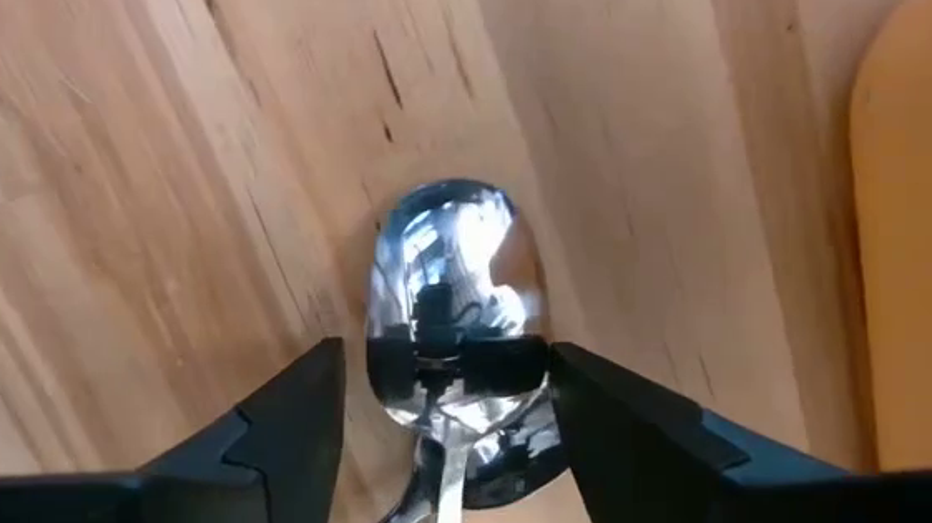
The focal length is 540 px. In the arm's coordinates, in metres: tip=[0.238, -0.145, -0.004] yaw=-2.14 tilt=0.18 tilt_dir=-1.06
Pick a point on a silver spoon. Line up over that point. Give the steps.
Silver spoon: at (457, 349)
Spot straight below the gripper: (463, 360)
Offset right in the picture ≈ -0.002 m
Offset up in the picture ≈ 0.006 m
Picture right, in the arm's axes = (cos(yaw), sin(yaw)) = (cos(-2.14), sin(-2.14)) = (-0.539, -0.842)
Picture up, in the arm's axes = (-sin(yaw), cos(yaw)) = (0.842, -0.539)
Move = offset right · picture right + offset up · picture up = -0.002 · (-0.539, -0.842) + 0.006 · (0.842, -0.539) = (0.006, -0.002) m
Target = tip + move = (0.238, -0.145) + (0.006, -0.002) = (0.244, -0.147) m
Length of the move = √(0.006² + (-0.002)²) = 0.006 m
Lined up before the move (within 0.02 m)? 0.006 < 0.02, so yes
